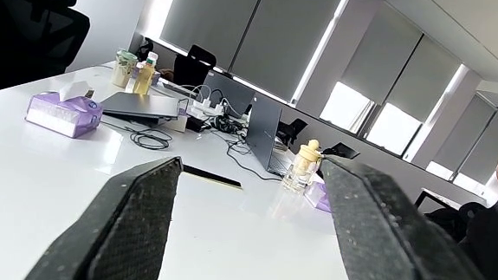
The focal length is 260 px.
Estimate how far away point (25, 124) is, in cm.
51.9
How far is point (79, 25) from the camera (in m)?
1.405
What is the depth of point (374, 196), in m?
0.066
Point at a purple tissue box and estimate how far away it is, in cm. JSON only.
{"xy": [62, 113], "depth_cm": 53.7}
